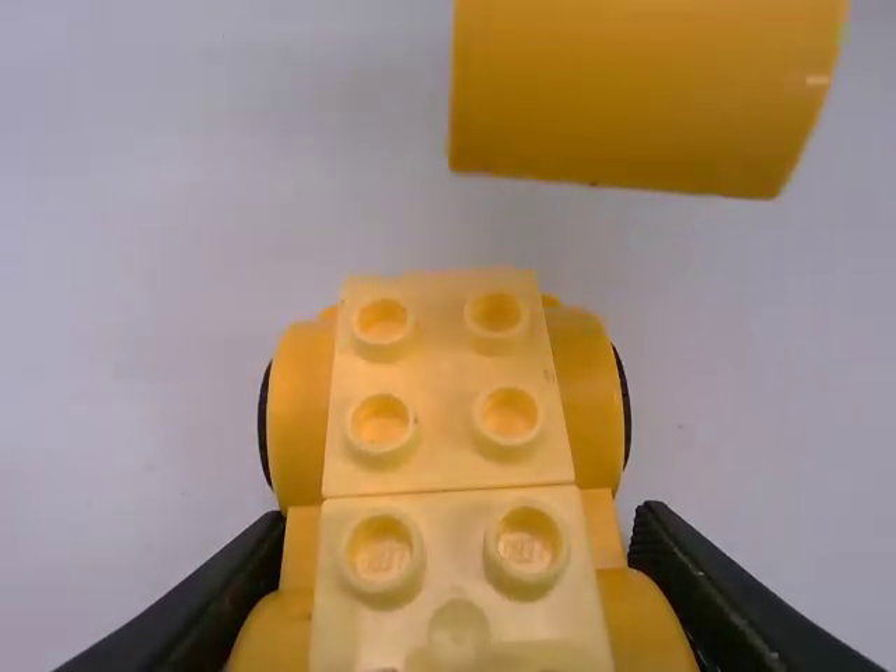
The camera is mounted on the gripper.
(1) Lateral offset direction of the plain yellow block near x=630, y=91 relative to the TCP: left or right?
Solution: Going by the photo, right.
